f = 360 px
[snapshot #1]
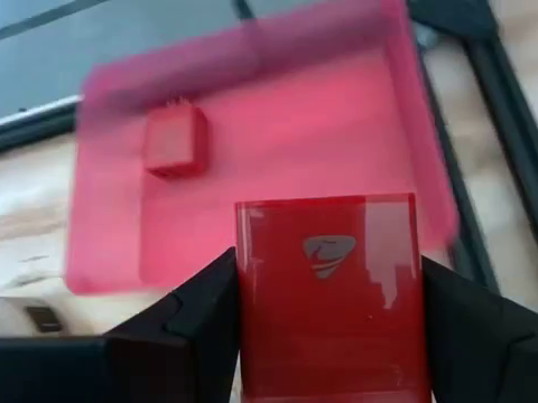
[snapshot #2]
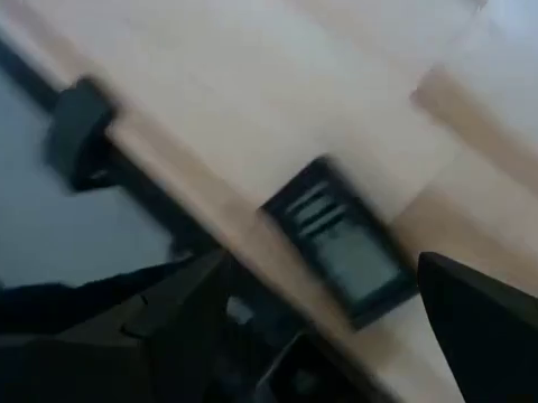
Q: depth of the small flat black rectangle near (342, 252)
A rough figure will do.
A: 14 centimetres
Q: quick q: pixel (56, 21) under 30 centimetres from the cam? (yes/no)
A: yes
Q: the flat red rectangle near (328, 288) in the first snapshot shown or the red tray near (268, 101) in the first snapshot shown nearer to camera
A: the flat red rectangle
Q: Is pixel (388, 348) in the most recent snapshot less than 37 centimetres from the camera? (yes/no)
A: yes
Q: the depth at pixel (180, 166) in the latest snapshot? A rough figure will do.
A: 18 centimetres
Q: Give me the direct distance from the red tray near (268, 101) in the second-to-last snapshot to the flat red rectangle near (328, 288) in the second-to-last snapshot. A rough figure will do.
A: 27 centimetres
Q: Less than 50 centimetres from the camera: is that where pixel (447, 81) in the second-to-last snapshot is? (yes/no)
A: yes
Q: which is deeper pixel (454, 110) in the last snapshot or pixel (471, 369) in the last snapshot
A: pixel (454, 110) in the last snapshot
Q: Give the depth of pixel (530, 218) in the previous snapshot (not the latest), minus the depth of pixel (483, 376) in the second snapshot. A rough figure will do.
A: 16 centimetres
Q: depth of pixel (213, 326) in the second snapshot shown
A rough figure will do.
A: 9 centimetres
